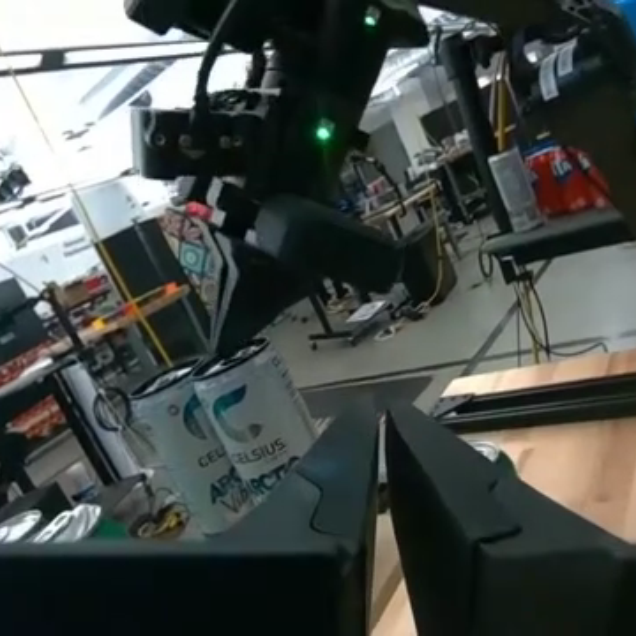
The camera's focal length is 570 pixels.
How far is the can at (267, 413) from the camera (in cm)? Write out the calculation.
True size ≈ 5.2 cm
Edges: (221, 438), (301, 397)
Size in the image = √((301 - 221)² + (438 - 397)²) = 90 px
Distance from the camera = focal length × true size / size in the image = 570 × 5.2 / 90 = 32.9 cm
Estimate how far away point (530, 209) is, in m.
1.081
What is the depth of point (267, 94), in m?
0.284
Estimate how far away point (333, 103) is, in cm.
28.9
